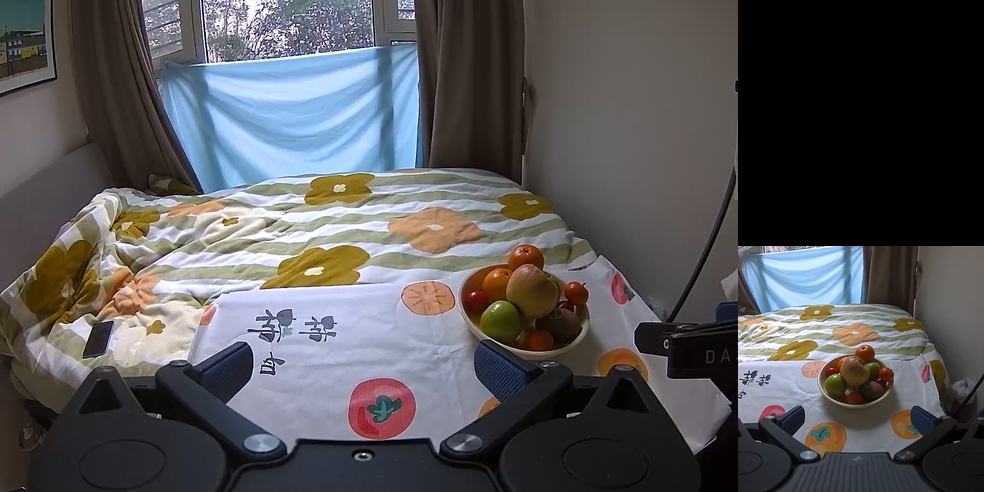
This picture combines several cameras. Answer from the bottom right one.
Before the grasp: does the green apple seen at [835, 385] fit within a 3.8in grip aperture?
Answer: yep
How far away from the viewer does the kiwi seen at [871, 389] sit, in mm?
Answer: The depth is 391mm.
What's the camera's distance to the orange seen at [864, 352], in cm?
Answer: Somewhere near 45.7cm.
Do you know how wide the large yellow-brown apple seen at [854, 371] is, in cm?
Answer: 6.5cm wide.
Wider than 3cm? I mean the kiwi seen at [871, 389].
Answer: yep
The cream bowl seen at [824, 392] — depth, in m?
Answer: It's about 0.390m away.
